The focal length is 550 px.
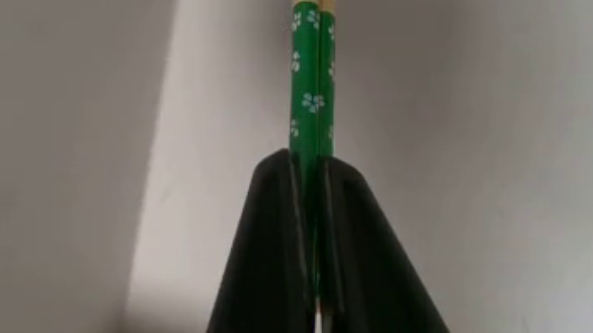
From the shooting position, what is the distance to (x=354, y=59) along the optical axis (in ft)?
0.75

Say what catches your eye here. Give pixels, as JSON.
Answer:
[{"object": "chopsticks", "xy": [315, 71]}]

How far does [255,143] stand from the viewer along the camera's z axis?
0.814 feet

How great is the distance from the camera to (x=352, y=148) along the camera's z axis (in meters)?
0.23

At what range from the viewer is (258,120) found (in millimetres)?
246

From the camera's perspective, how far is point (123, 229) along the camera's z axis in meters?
0.27
